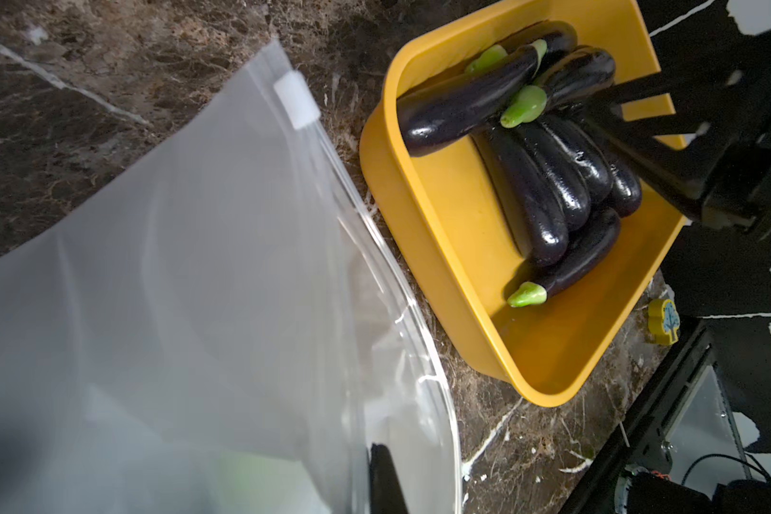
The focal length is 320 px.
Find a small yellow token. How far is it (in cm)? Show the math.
Position in the image: (664, 323)
Endpoints: (663, 298), (663, 345)
Apparent size = 345 - 298 = 47 px
Physical size: about 5.9 cm
Distance = focal length * physical size / apparent size = 320 * 5.9 / 47 = 40.2 cm
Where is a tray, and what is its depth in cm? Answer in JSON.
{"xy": [558, 362], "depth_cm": 25.4}
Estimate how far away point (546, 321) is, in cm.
29.4
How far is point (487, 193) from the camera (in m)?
0.306
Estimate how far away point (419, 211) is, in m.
0.185
